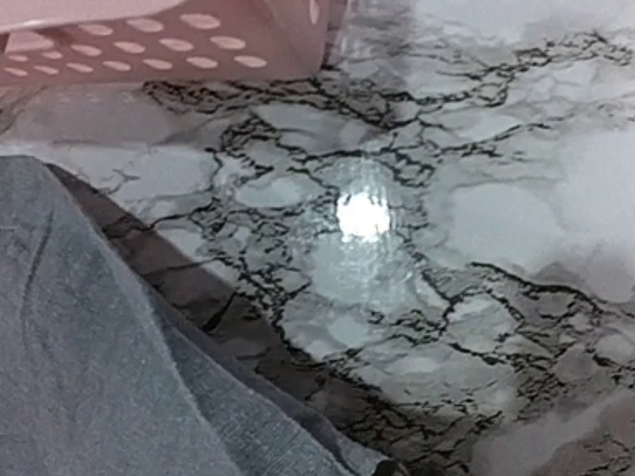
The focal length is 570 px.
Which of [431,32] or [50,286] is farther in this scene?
[50,286]

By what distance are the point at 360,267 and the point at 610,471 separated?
9.4cm

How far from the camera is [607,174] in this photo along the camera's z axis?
0.14 metres

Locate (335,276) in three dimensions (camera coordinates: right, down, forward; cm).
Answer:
(0.5, 1.1, 15.9)

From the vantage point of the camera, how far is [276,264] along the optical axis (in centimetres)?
16.4

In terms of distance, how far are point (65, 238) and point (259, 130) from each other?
2.94 inches

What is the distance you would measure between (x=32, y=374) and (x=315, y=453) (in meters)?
0.10

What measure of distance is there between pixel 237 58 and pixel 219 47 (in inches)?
0.41

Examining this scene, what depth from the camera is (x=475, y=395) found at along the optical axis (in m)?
0.15

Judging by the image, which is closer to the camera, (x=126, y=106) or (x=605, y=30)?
(x=605, y=30)

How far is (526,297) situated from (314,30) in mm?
93

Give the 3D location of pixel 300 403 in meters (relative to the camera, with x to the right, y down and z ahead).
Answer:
(-0.005, 0.046, 0.154)

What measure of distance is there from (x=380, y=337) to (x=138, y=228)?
84 millimetres

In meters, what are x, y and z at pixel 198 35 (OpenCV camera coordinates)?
(-0.029, -0.047, 0.126)

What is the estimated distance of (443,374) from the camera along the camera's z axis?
150mm

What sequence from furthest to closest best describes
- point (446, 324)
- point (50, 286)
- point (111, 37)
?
point (50, 286)
point (446, 324)
point (111, 37)

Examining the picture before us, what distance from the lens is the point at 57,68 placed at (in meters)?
0.16

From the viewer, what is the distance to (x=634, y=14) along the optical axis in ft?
0.46

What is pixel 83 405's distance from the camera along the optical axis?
170 mm

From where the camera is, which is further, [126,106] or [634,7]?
[126,106]

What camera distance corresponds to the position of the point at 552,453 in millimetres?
141

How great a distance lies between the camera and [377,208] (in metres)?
0.16

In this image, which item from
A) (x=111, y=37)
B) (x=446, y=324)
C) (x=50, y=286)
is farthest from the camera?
(x=50, y=286)
